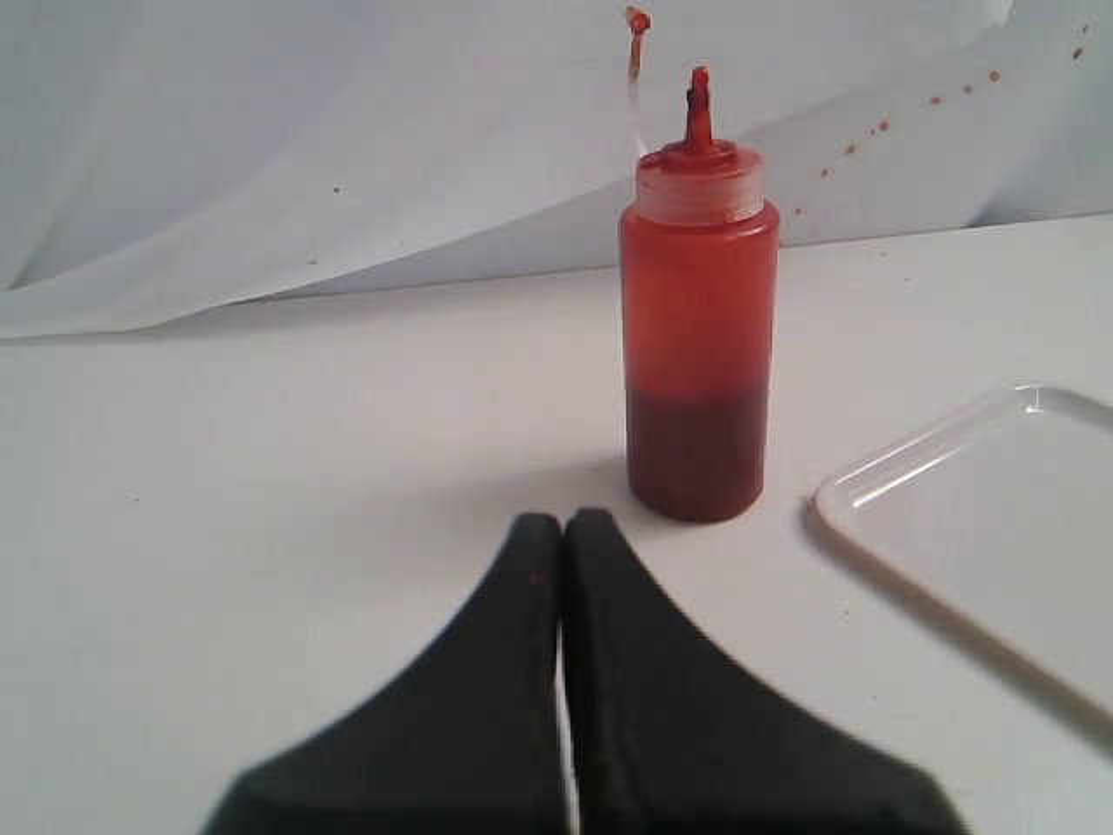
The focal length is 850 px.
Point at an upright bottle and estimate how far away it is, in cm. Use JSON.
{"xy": [698, 374], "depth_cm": 37.1}
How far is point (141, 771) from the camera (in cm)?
30.8
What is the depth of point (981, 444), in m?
0.44
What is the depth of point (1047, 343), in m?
0.53
